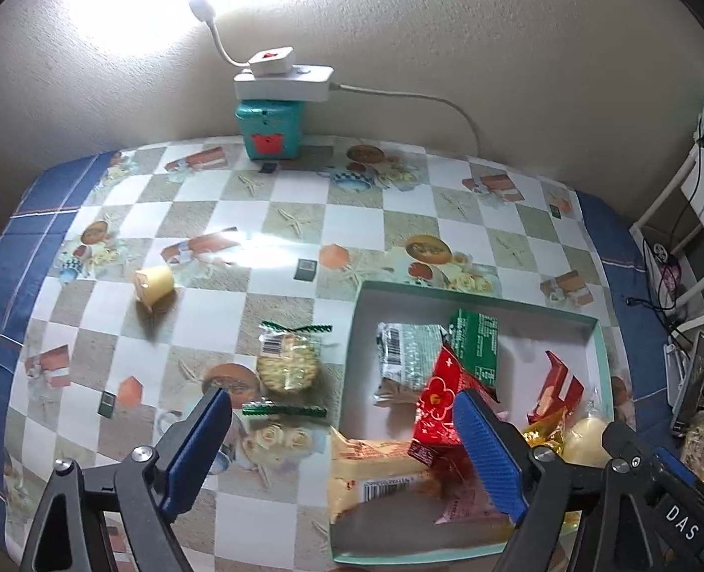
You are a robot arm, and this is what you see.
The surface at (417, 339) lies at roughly 0.241m from the camera.
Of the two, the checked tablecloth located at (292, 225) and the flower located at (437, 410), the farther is the checked tablecloth.
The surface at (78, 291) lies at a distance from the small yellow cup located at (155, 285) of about 0.142m.
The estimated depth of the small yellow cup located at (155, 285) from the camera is 0.241m.
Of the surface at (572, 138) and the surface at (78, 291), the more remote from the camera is the surface at (572, 138).
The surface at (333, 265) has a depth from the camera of 0.301m.
